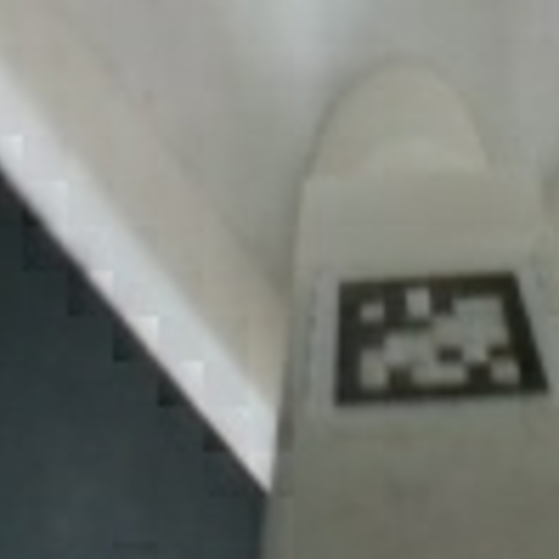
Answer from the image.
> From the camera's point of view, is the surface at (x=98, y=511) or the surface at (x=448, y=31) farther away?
the surface at (x=98, y=511)
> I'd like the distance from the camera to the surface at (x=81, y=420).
16.8 cm
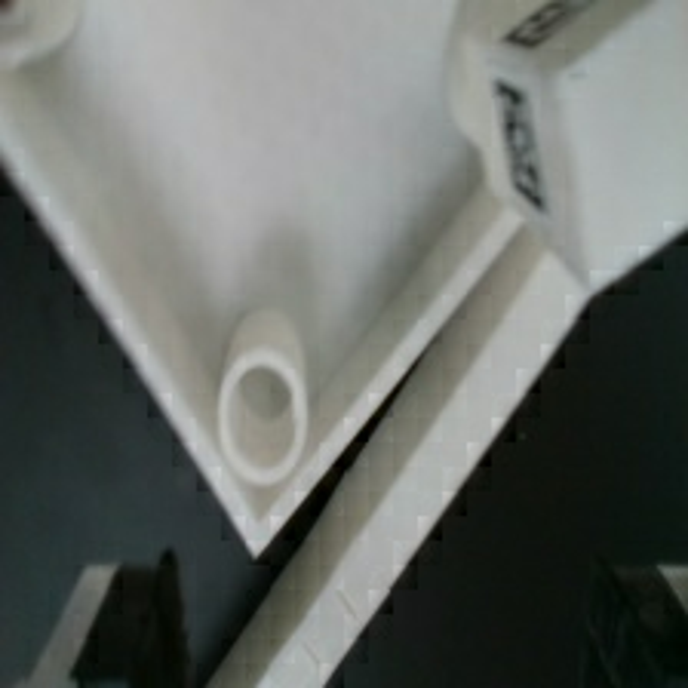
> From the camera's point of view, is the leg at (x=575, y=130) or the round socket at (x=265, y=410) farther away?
the round socket
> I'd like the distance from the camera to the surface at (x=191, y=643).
23.6 cm
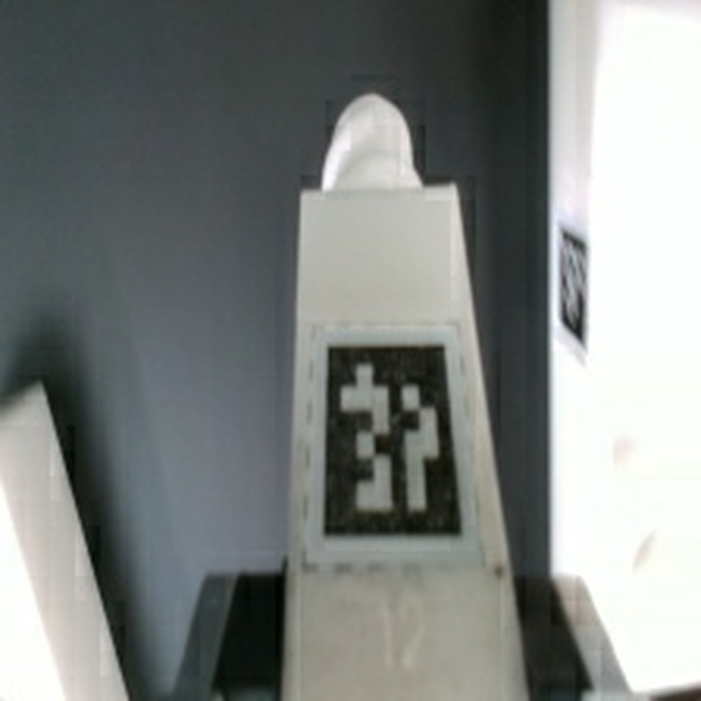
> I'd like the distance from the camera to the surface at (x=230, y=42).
16.5 cm
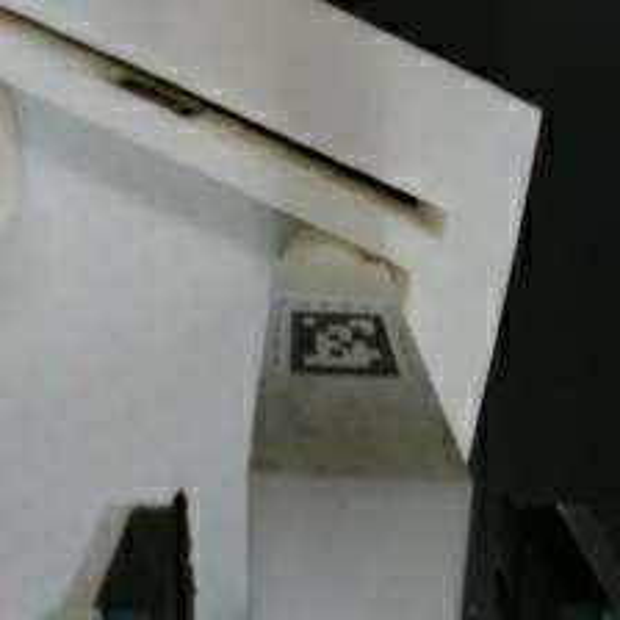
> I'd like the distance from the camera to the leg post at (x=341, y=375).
8.0 cm
